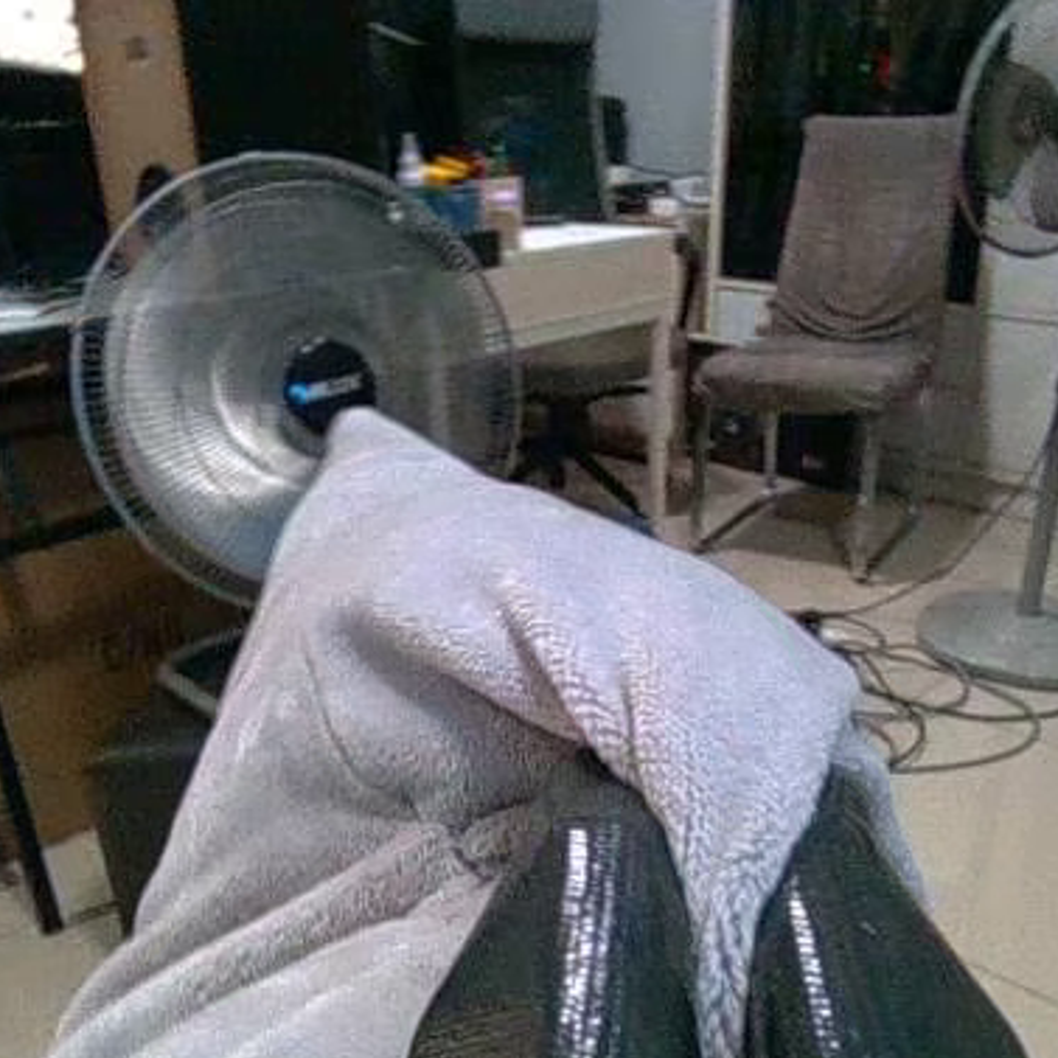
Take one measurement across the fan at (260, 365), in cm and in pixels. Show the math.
Physical size ≈ 40.2 cm
Opposite edges: (91, 459), (467, 252)
Size in pixels = sqrt((467 - 91)^2 + (459 - 252)^2) = 429 px
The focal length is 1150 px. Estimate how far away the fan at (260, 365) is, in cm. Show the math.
Distance from the camera = focal length * physical size / size in pixels = 1150 * 40.2 / 429 = 107.8 cm
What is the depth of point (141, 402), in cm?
99.2
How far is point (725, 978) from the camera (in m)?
0.068
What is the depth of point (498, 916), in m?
0.071
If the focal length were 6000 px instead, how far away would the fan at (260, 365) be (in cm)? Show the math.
Distance from the camera = focal length * physical size / size in pixels = 6000 * 40.2 / 429 = 562.2 cm
